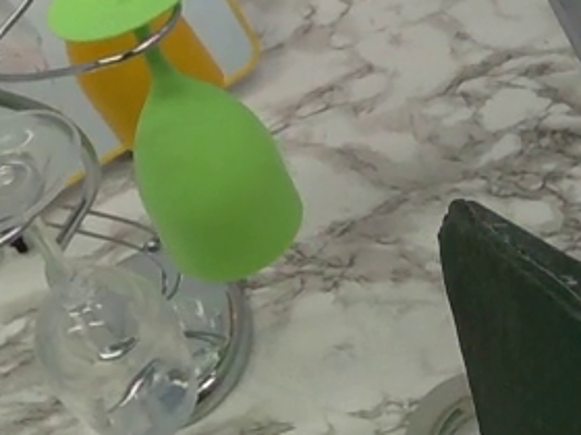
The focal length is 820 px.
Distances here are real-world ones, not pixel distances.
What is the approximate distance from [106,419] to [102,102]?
17.9 centimetres

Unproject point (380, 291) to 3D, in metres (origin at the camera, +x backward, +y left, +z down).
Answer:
(-0.634, -0.067, 0.054)

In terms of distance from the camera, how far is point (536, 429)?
0.109m

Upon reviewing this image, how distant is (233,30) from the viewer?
0.734 meters

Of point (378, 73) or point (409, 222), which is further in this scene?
point (378, 73)

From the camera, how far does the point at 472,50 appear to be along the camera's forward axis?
2.416 ft

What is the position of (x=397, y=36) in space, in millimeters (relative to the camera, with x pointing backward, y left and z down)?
(-765, -101, -172)

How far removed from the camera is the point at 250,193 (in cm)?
41.4

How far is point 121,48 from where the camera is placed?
44.3 cm

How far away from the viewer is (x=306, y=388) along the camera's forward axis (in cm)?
60.7

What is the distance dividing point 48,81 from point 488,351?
633 millimetres

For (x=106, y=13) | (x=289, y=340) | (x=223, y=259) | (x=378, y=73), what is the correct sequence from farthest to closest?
(x=378, y=73)
(x=289, y=340)
(x=223, y=259)
(x=106, y=13)

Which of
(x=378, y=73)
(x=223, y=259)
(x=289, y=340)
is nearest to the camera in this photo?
(x=223, y=259)

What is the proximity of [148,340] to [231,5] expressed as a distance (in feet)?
1.340

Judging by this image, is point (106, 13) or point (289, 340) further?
point (289, 340)

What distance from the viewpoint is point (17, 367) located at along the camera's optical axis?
66.3 centimetres

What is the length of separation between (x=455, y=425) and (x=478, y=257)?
0.454 metres

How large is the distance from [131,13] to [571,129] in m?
0.440

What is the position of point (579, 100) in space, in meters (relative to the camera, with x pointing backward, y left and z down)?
(-0.686, -0.240, -0.098)

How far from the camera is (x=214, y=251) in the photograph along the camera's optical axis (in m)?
0.425

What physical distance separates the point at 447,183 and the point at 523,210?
64 mm

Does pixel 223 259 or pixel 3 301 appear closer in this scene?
pixel 223 259

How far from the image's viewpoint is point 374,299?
0.632 m
